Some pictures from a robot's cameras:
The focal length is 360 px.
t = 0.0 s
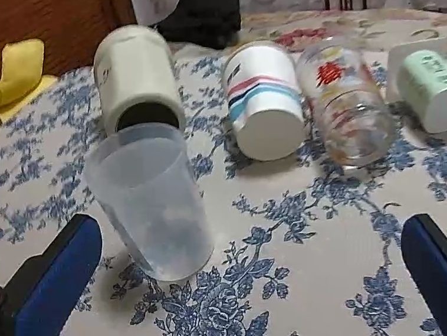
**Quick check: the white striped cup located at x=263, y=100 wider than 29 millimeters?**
Yes

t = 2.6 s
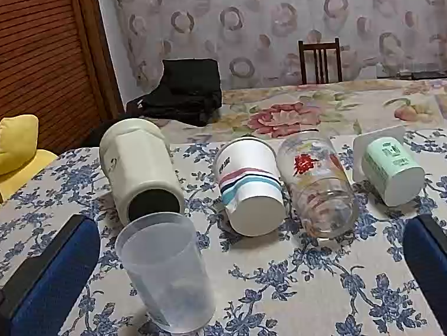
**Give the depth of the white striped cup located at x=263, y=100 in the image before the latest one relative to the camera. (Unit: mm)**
264 millimeters

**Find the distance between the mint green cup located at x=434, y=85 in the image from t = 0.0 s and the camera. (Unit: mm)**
253 millimeters

